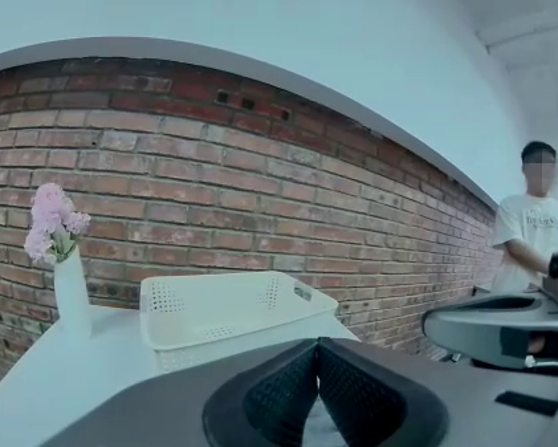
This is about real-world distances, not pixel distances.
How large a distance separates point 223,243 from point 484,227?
1858mm

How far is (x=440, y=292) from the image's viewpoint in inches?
36.93

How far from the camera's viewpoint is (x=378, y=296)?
0.77 m

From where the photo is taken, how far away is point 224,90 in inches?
21.23

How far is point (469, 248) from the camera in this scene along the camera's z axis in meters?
1.02

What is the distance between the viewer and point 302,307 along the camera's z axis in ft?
1.56

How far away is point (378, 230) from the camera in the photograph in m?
0.74

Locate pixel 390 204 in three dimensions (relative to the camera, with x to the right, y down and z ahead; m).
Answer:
(0.456, -0.086, 0.745)

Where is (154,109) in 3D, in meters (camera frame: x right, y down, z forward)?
(-0.350, -0.316, 0.492)

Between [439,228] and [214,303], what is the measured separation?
3.677ft

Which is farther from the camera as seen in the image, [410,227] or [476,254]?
[476,254]

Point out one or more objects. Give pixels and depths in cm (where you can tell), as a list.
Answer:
- vase [69, 288]
- basket [227, 311]: 48.7 cm

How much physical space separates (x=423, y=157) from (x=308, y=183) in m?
0.55

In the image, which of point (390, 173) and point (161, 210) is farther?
point (390, 173)

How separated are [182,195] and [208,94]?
29.5 cm

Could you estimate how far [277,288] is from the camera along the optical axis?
55.3 cm

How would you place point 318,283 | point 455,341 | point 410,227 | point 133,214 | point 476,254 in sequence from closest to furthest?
point 455,341, point 133,214, point 318,283, point 410,227, point 476,254

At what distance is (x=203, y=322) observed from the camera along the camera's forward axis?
457mm
